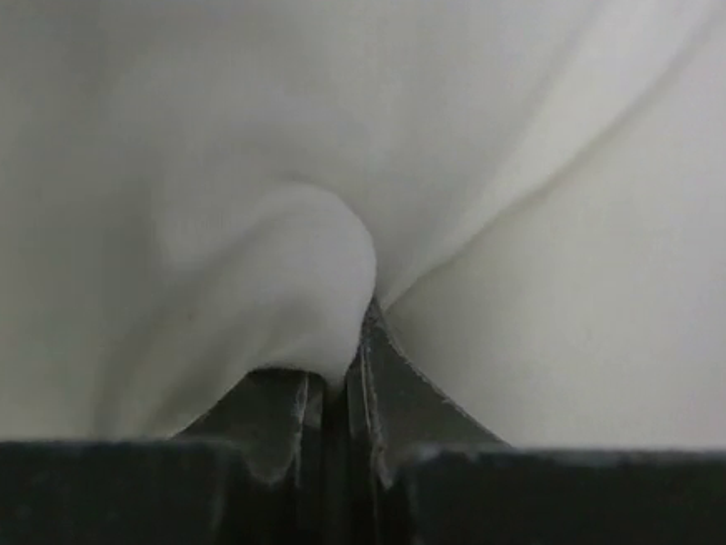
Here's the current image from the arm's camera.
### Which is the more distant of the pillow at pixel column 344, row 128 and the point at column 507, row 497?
the pillow at pixel column 344, row 128

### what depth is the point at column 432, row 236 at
~17.1cm

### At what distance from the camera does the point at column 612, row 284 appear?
~18.2cm

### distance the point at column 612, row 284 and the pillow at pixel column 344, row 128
~7.8cm

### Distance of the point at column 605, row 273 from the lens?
~18.2cm

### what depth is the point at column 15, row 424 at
~15.9cm

